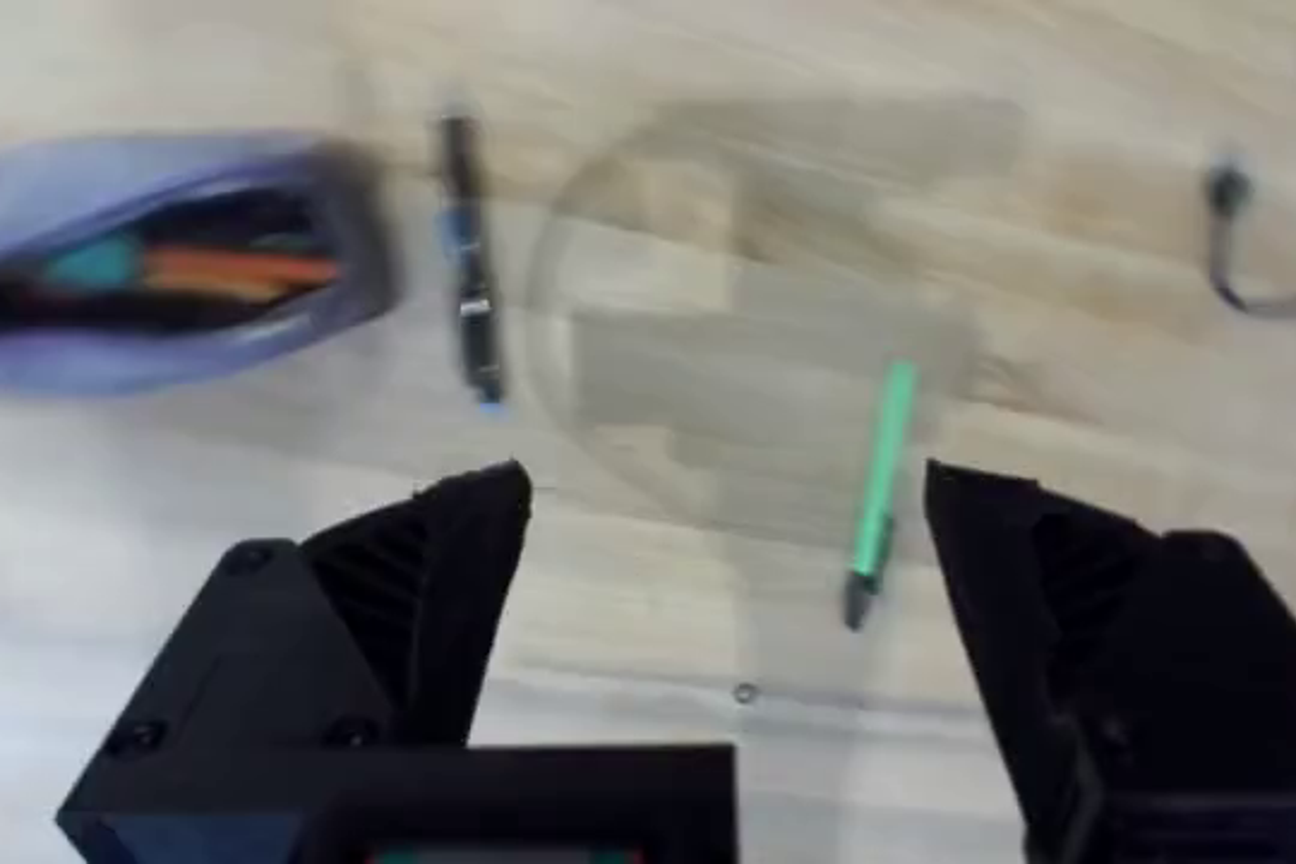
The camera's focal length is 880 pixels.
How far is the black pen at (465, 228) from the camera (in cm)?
39.3
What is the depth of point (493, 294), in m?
0.41
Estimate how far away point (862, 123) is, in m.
0.41
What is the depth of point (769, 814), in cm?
48.8
